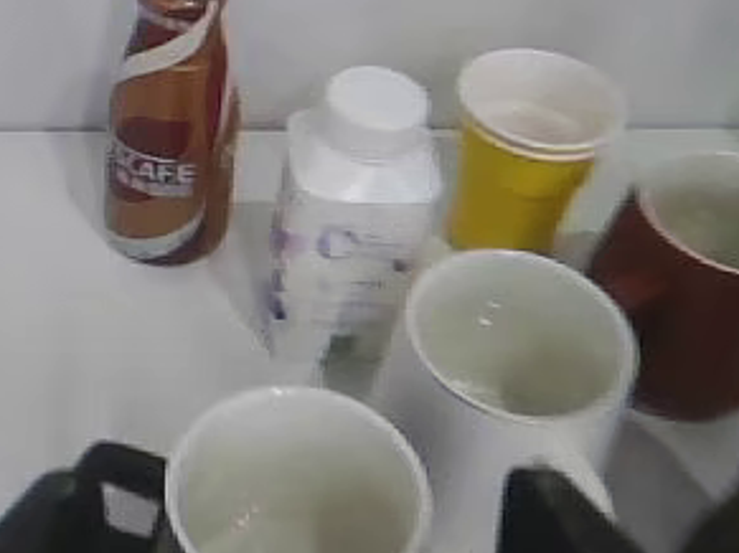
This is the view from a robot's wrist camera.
Q1. Out of the surface at [191, 457] and the surface at [379, 313], which is closer in?
A1. the surface at [191, 457]

Q2. The surface at [364, 82] from the surface at [443, 343], distance? No need to be exact. Say it as you would aloud.
A2. one hundred three millimetres

Q3. What's the camera's distance to the surface at [666, 303]? No need to be exact. Say it as you would aloud.
A3. four hundred ninety-eight millimetres

Q4. Is it the case that the surface at [610, 62] lies farther from the camera than the surface at [443, 343]?
A4. yes

Q5. how far away is the surface at [709, 470] from the camera in this shot
No need to be exact. Say it as you would aloud.
A5. five hundred sixteen millimetres

Q6. Compute the norm of the vector from the surface at [379, 313] to the surface at [666, 303]. No need to be exact. Say it as you would aloud.
A6. one hundred eleven millimetres

